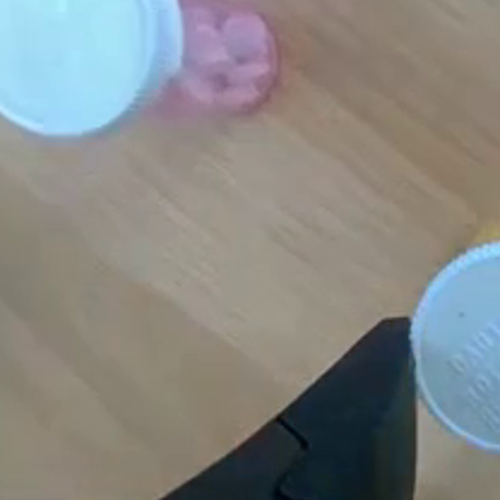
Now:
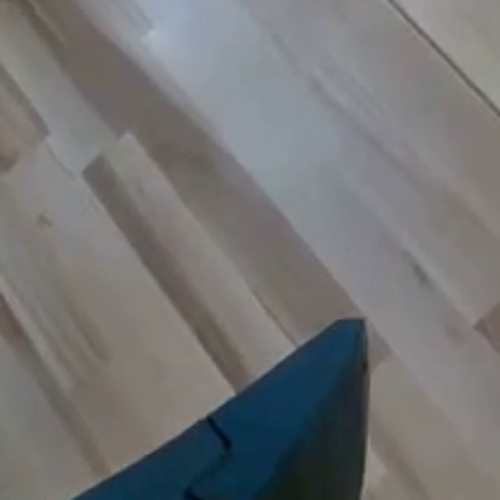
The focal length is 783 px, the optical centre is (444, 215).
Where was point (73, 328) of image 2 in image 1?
out of view
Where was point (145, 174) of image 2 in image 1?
out of view
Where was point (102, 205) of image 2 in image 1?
out of view
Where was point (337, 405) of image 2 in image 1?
on the gripper
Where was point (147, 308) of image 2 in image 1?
out of view
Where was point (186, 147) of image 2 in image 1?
out of view
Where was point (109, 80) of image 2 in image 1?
out of view
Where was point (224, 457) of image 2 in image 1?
on the gripper
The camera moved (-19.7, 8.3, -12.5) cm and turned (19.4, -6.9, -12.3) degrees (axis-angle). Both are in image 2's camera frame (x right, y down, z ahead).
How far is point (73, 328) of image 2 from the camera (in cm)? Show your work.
Same point in image 1: out of view, so can't triangulate
Estimated depth ≈ 48.9 cm
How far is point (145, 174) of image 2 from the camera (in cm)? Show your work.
Same point in image 1: out of view, so can't triangulate
Estimated depth ≈ 50.4 cm
